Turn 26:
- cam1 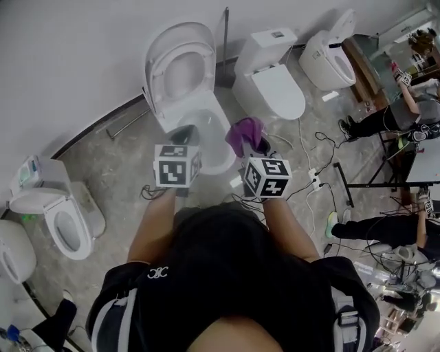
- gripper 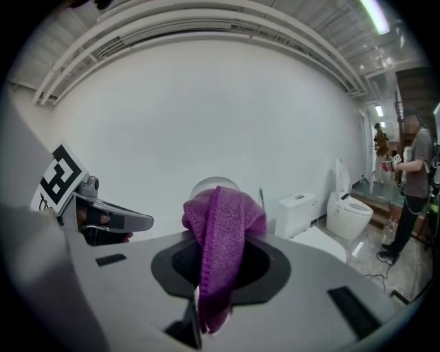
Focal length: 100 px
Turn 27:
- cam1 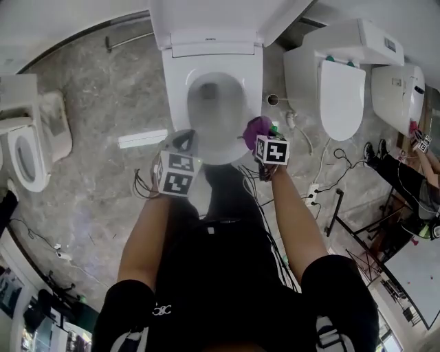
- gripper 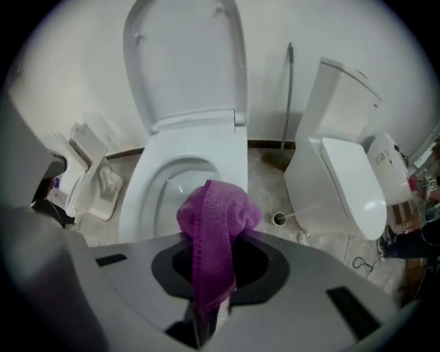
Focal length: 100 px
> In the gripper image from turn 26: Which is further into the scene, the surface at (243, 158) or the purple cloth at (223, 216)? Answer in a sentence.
Of the surface at (243, 158) and the purple cloth at (223, 216), the camera is farther from the surface at (243, 158).
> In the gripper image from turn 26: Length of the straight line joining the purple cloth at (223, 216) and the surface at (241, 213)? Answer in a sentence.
The vector from the purple cloth at (223, 216) to the surface at (241, 213) has a length of 0.015 m.
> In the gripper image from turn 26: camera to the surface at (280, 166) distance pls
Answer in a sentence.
The camera depth at the surface at (280, 166) is 1.030 m.
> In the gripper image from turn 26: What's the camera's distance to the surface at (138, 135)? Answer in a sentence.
The distance between the lens and the surface at (138, 135) is 0.762 m.
